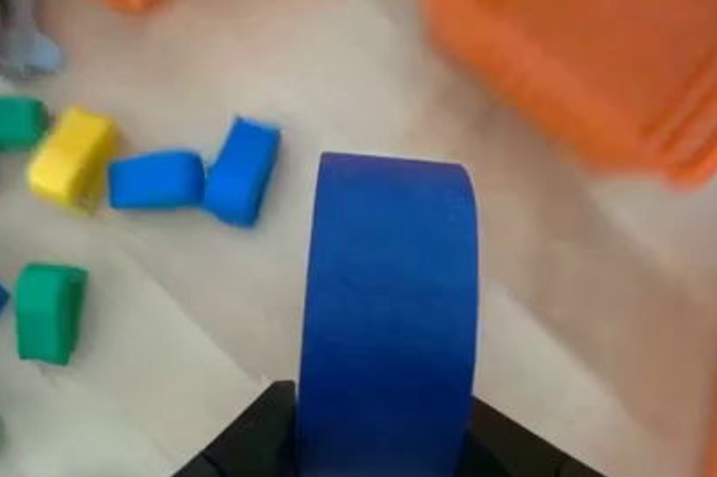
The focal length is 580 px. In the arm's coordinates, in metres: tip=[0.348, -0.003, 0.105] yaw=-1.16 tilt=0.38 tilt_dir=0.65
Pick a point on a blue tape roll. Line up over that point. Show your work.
Blue tape roll: at (392, 323)
Spot straight below the gripper: (372, 410)
Error right in the image ≈ 0.003 m
Error up in the image ≈ 0.016 m
Image right, in the arm's axes = (cos(yaw), sin(yaw)) = (cos(-1.16), sin(-1.16)) = (0.399, -0.917)
Image up, in the arm's axes = (-sin(yaw), cos(yaw)) = (0.917, 0.399)
Move = error right × image right + error up × image up = 0.003 × (0.399, -0.917) + 0.016 × (0.917, 0.399) = (0.016, 0.004) m
Goal = tip + move = (0.348, -0.003) + (0.016, 0.004) = (0.364, 0.001) m
Distance to move = √(0.016² + 0.004²) = 0.016 m
Lined up to begin with (within 0.02 m)? 0.016 < 0.02, so yes
